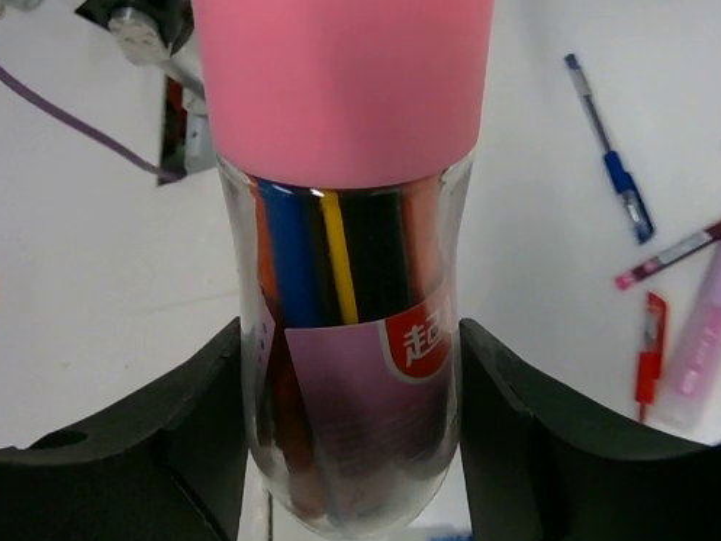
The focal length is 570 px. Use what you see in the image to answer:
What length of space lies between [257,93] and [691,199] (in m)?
0.35

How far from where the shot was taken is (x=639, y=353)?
0.34 metres

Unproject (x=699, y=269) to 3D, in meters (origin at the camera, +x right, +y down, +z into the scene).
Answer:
(0.204, -0.001, 0.338)

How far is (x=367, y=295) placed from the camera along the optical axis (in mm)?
88

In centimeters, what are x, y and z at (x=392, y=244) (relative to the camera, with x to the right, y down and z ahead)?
(0.5, -0.4, 8.4)

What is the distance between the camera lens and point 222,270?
496 millimetres

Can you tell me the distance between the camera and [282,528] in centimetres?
42.0

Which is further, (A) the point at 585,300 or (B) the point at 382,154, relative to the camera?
(A) the point at 585,300

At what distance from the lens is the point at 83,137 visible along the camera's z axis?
0.63 meters

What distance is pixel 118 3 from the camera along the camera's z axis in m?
0.41

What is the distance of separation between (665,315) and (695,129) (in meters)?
0.12

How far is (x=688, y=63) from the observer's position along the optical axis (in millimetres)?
369

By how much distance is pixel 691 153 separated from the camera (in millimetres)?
355

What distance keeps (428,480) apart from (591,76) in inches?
14.24

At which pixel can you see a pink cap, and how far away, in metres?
(340, 41), 0.065 metres

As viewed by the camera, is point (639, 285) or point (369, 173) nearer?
point (369, 173)
